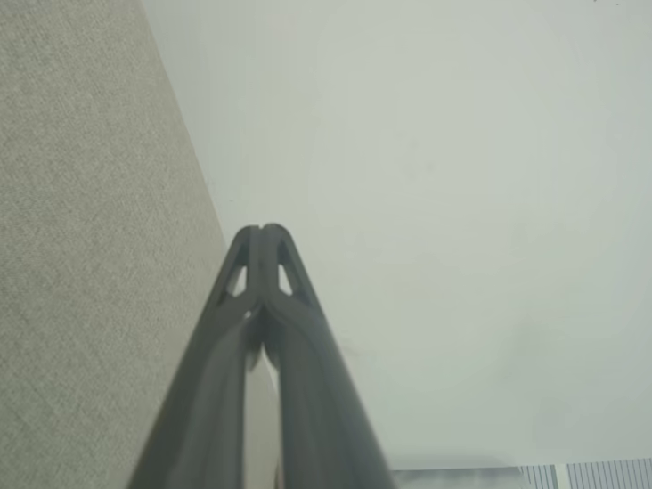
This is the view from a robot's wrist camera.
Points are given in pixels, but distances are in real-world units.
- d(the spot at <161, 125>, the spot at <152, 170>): 45 millimeters.
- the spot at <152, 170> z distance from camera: 298 millimeters.
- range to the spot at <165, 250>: 302 millimeters.
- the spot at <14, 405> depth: 169 millimeters.
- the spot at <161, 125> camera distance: 319 millimeters.
